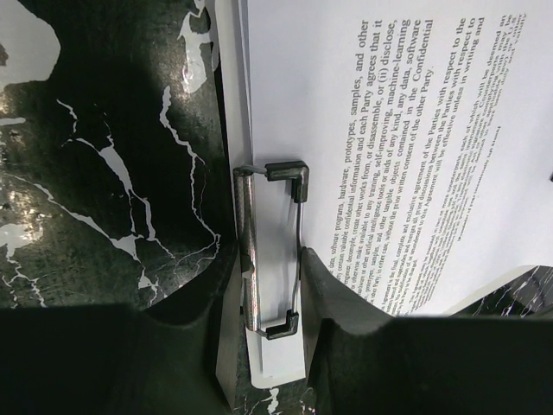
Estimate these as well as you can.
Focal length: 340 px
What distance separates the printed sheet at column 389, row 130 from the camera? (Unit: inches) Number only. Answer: 5.7
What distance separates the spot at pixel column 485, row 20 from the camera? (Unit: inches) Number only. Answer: 5.3
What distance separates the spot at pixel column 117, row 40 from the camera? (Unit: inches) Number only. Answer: 3.7
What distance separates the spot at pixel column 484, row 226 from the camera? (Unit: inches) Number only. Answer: 8.3
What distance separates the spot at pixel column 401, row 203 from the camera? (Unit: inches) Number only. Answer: 6.6
